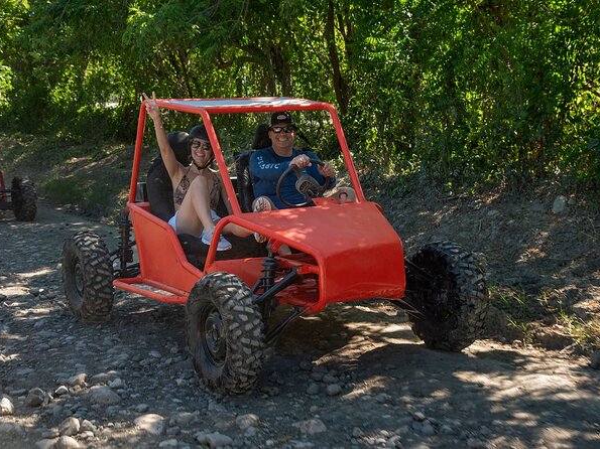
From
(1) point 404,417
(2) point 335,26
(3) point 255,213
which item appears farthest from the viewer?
(2) point 335,26

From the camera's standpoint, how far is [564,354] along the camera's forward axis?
19.7 feet

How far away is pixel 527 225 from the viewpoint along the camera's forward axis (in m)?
7.88

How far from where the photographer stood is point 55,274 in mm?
8843

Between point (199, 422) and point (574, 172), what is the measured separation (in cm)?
441

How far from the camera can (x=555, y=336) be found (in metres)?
6.25

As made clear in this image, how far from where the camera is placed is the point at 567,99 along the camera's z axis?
7738 millimetres

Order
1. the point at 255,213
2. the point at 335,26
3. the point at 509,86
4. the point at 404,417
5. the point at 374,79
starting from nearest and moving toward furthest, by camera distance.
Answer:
the point at 404,417 → the point at 255,213 → the point at 509,86 → the point at 374,79 → the point at 335,26

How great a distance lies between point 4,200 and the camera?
12.8 meters

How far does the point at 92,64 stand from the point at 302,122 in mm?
8168

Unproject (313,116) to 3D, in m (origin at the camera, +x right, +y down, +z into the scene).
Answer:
(0.19, -1.56, 12.89)

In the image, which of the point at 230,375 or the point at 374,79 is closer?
the point at 230,375

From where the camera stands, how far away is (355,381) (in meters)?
5.43

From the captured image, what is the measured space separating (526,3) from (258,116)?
26.4 feet

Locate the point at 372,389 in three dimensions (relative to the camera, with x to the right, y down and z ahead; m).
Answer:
(0.43, 0.97, 5.26)

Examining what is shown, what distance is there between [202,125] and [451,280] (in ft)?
7.19

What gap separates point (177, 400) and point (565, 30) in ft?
15.2

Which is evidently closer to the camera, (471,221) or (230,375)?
(230,375)

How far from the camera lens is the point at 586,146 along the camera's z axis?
24.4 feet

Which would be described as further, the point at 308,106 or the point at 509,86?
the point at 509,86

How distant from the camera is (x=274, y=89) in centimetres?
1437

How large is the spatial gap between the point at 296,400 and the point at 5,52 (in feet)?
61.0

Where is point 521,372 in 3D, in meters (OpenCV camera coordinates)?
(1.34, 0.90, 5.41)
